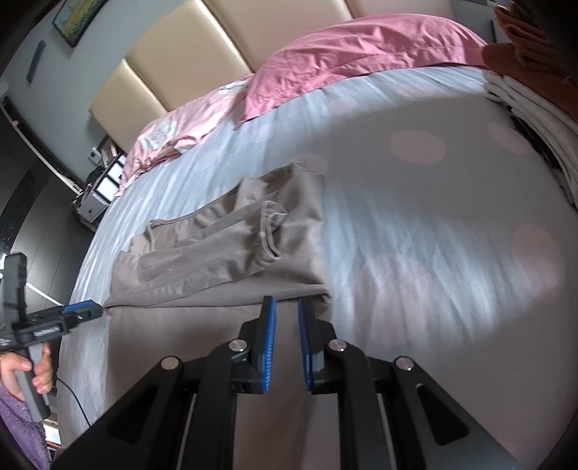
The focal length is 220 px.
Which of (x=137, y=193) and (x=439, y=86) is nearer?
(x=439, y=86)

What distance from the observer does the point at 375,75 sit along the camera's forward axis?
35.4 cm

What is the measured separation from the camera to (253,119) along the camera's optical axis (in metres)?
0.459

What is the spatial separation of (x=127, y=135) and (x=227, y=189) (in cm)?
113.6

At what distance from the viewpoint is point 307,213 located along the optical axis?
0.683ft

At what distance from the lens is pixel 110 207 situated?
0.810 metres

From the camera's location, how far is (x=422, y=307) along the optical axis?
0.435 feet

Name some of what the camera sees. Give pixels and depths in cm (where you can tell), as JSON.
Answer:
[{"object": "trousers", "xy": [224, 253], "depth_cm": 23.2}, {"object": "beige padded headboard", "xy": [188, 62]}]

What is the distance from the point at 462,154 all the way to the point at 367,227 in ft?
0.492

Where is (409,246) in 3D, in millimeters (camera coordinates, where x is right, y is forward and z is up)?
(101, 161, -3)

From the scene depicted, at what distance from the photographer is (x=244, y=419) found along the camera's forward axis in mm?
140

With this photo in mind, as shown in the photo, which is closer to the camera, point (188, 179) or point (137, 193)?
point (188, 179)

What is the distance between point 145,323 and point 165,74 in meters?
1.011

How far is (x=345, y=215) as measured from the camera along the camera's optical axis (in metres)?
0.206

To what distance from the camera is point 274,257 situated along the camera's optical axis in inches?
7.63

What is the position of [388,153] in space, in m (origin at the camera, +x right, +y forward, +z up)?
(0.119, 0.222, 0.103)

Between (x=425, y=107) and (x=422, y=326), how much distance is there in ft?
0.990
